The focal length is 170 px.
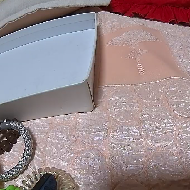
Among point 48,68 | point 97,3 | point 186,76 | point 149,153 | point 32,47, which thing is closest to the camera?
point 149,153

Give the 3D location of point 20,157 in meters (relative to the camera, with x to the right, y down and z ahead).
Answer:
(-0.068, 0.051, 0.134)

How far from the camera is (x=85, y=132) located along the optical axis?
5.48 inches

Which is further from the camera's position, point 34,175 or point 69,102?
point 69,102

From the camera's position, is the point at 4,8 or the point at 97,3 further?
the point at 4,8

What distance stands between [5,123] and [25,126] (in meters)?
0.021

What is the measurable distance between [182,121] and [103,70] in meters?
0.105

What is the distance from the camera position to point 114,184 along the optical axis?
103 millimetres

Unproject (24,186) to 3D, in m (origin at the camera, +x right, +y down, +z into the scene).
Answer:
(-0.058, 0.067, 0.113)

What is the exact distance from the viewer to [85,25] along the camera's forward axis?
29.8 centimetres

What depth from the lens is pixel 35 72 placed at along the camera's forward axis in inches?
8.78

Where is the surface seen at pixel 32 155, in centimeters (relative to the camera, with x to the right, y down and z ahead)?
(-5.5, 4.8, 13.3)

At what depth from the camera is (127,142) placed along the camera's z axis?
12.5 cm

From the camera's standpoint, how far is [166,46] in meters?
0.217

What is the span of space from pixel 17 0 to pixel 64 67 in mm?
299

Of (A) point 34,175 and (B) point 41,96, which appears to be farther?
(B) point 41,96

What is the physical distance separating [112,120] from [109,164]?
4.1 cm

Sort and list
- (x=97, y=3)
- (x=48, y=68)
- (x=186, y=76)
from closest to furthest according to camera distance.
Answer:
(x=186, y=76) < (x=48, y=68) < (x=97, y=3)

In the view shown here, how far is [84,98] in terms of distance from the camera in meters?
0.145

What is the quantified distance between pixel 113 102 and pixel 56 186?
8.9cm

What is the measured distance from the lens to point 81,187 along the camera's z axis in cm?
10.5

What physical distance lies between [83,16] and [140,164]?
269 mm

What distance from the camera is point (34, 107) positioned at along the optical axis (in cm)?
14.9
